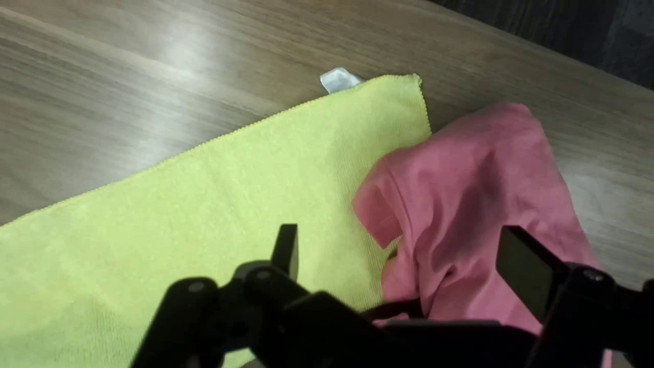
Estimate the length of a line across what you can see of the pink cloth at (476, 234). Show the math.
True size: about 13.9 cm
Opposite edges: (382, 273), (570, 196)
Size in pixels = sqrt((570 - 382)^2 + (273 - 196)^2) = 203 px
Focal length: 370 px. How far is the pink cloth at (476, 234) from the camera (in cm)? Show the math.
Depth = focal length * true size / size in pixels = 370 * 13.9 / 203 = 25.3 cm
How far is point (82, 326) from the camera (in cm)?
25.7
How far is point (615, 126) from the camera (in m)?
0.291
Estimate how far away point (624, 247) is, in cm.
30.5
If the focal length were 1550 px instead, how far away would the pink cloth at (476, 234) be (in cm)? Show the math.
Depth = focal length * true size / size in pixels = 1550 * 13.9 / 203 = 106.1 cm
